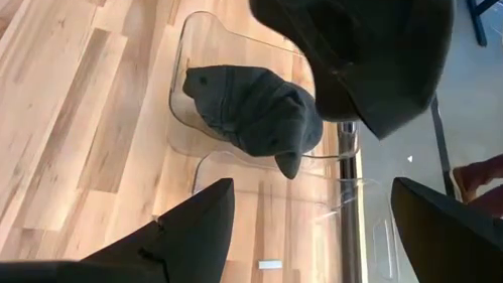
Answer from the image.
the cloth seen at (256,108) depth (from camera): 37 cm
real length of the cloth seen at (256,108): 18 cm
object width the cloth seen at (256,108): 9 cm
